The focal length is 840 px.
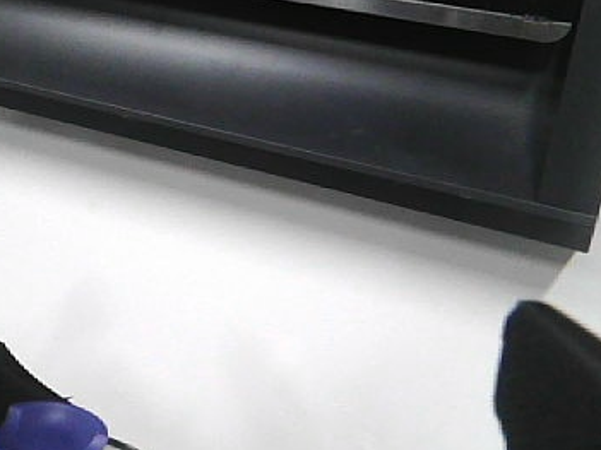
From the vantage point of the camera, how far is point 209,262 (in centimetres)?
67.7

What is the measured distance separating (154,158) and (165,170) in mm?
13

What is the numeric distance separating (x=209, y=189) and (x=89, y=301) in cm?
15.3

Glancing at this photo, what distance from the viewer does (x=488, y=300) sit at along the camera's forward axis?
2.032ft

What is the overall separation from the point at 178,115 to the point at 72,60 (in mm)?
99

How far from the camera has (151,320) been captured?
703 millimetres

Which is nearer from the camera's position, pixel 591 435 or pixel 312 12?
pixel 591 435

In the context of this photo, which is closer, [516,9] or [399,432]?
[516,9]

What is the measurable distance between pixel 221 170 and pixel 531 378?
56.1 cm

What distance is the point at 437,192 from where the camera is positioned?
548 mm

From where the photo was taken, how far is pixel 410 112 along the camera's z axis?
565 mm

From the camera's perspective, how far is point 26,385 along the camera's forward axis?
45.3 centimetres

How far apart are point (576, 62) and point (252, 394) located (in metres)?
0.361

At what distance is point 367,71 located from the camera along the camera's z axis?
22.33 inches

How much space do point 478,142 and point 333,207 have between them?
13.1cm

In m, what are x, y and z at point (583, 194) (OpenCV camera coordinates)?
(0.164, -0.019, 0.507)

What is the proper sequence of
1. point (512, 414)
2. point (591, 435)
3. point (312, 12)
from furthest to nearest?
1. point (312, 12)
2. point (512, 414)
3. point (591, 435)

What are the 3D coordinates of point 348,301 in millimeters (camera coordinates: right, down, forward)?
(36, 58, 650)

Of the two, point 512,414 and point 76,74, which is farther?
point 76,74

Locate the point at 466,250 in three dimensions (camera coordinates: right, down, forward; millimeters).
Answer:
(118, 17, 617)

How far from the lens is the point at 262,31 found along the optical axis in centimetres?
58.3

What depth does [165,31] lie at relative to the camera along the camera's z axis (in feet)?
1.981

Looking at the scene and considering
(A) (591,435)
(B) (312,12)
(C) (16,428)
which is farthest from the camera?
(B) (312,12)
